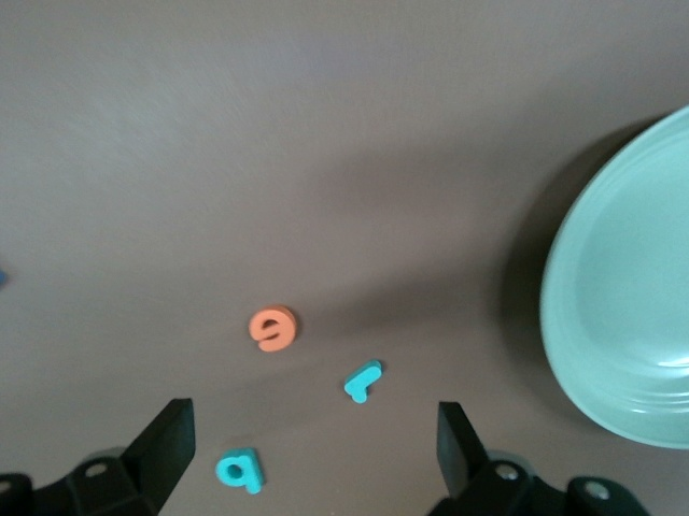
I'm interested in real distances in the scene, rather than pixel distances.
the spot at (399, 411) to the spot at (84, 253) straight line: 8 inches.
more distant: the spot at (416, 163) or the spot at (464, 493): The spot at (416, 163).
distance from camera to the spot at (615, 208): 9 inches.
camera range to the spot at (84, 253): 9 inches.
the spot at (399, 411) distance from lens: 10 inches.
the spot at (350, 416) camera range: 10 inches.
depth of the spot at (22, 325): 10 inches.
